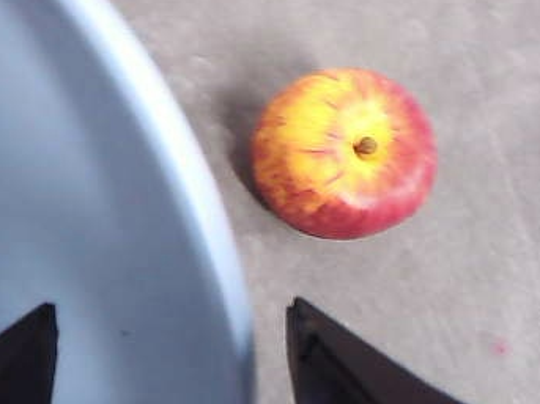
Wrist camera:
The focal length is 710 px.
Only counting the approach direction, the apple located at 343,154 is forward of the fingertip plane by 16.6 centimeters.
Lining my fingers up with the apple located at 343,154 takes a sideways move of 6.7 centimeters right.
